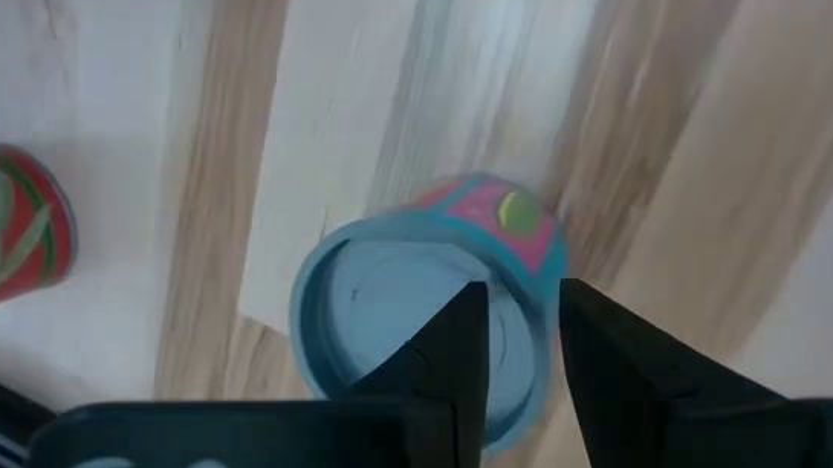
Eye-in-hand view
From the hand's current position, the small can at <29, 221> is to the left.
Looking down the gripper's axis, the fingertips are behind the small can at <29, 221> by 3 in.
